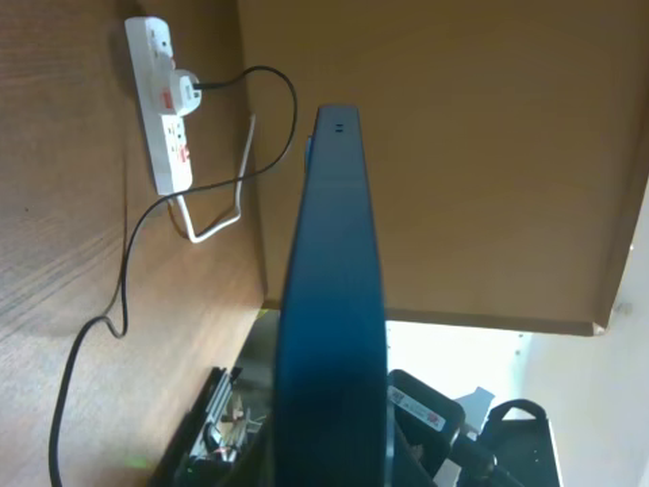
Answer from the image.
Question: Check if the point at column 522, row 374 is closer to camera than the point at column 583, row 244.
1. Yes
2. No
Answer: 2

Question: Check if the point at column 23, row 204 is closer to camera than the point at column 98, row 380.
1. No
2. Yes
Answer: 2

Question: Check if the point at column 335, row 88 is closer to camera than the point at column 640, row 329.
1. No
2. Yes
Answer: 2

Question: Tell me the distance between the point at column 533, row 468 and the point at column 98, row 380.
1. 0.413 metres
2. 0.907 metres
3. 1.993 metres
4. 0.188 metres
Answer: 1

